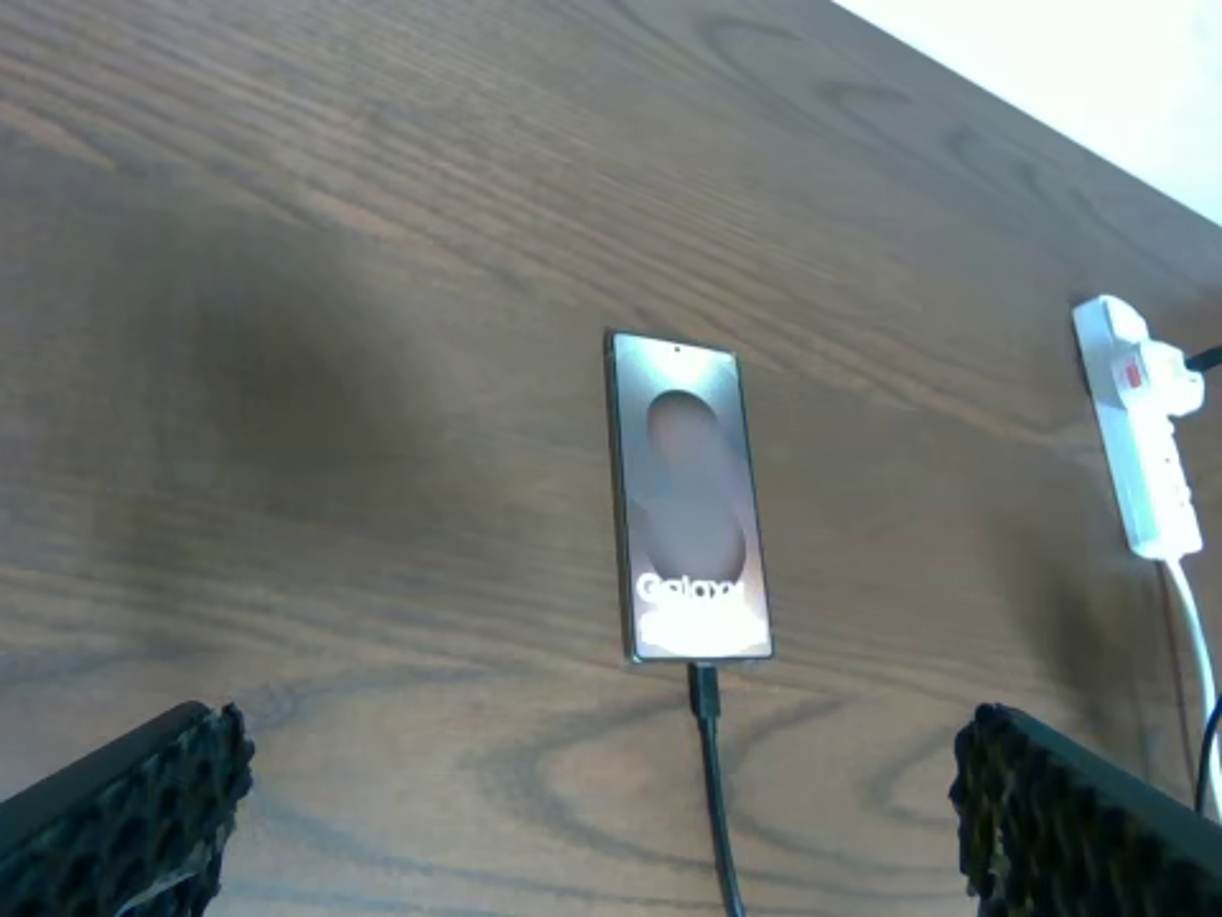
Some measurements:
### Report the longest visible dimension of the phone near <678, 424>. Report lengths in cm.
Roughly 15.9 cm.

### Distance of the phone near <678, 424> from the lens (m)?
Roughly 0.412 m.

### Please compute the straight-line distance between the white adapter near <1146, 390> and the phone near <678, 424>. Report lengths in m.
Roughly 0.394 m.

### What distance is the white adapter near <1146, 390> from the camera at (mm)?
Roughly 586 mm.

